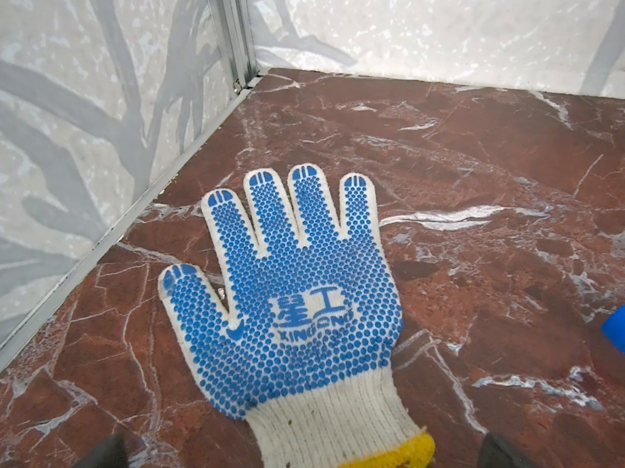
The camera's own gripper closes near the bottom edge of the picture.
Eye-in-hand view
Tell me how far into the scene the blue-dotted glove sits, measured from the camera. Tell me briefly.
About 18.3 cm.
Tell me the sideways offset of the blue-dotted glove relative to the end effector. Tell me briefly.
Approximately 0.5 cm to the left.
